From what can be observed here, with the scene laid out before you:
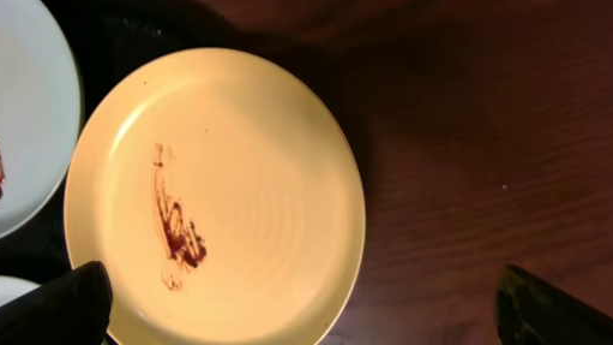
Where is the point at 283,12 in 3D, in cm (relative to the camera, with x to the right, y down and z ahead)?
(-1.4, -10.0, 24.0)

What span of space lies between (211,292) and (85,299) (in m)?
0.158

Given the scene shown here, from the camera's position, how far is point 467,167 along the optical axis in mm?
224

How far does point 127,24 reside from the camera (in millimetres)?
252

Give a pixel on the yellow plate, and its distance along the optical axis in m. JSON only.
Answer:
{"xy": [217, 204], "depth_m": 0.235}

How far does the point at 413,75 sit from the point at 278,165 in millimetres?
95

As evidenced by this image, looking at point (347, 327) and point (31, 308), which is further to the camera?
point (347, 327)

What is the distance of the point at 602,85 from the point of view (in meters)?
0.215

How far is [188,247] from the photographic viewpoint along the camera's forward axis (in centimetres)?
23.7

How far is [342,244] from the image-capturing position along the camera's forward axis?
0.695 ft

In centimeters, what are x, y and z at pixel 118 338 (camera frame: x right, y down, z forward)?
(-11.1, 9.7, 23.0)

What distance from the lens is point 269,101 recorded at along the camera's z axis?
22.3 centimetres

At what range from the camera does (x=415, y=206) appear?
0.227 metres

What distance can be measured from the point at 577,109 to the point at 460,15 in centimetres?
8.4

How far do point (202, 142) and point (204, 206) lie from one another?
3.9 cm

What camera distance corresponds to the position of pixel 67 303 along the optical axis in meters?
0.077

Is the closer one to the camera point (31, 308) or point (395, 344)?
point (31, 308)
